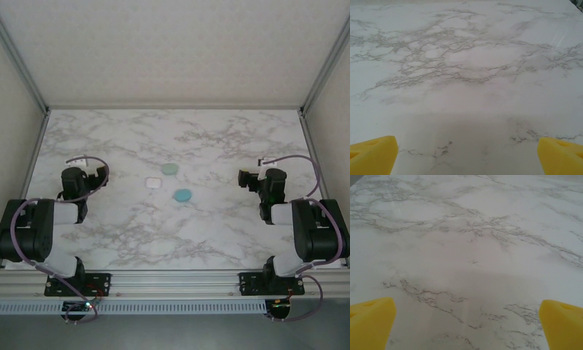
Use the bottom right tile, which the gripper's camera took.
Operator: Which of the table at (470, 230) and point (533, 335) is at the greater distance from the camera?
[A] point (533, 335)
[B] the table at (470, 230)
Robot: [B] the table at (470, 230)
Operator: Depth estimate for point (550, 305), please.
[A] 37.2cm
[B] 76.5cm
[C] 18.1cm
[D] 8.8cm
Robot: [D] 8.8cm
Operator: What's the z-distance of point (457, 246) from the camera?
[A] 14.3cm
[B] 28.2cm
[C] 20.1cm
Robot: [C] 20.1cm
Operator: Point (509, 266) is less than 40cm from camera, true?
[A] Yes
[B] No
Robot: [A] Yes
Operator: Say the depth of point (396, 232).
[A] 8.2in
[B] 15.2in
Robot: [A] 8.2in
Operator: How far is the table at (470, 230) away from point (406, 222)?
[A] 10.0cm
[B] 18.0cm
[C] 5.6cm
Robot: [A] 10.0cm
